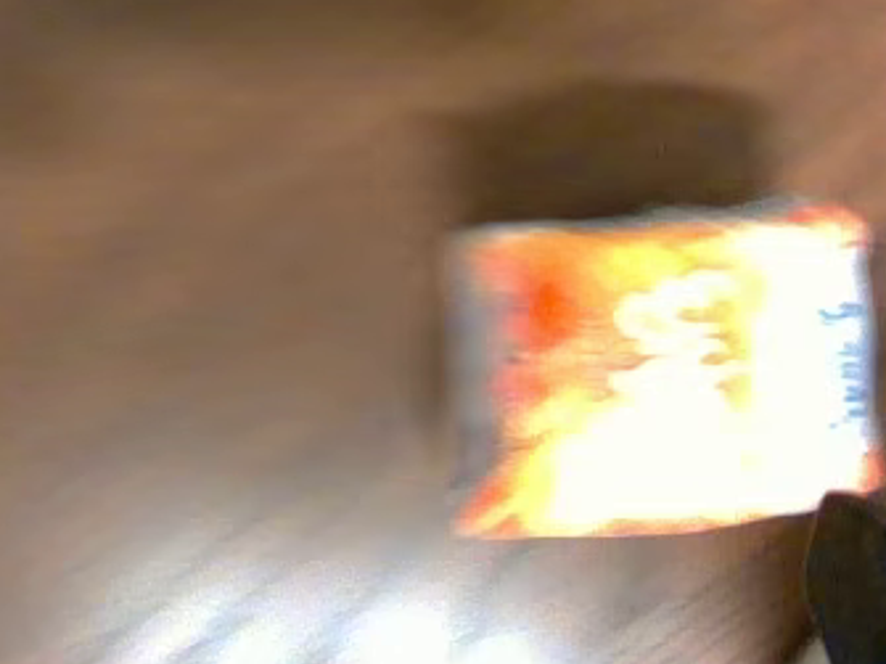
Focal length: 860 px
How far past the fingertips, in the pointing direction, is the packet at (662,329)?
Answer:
around 0.049 m
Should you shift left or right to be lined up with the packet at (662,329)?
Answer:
right
